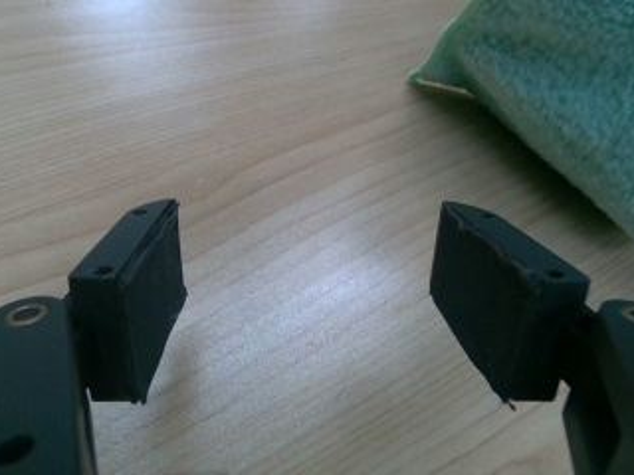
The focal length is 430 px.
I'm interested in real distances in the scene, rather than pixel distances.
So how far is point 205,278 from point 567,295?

10.0cm

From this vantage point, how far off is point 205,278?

13.7cm

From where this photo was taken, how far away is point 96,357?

7.1cm

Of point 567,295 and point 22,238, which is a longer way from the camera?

point 22,238

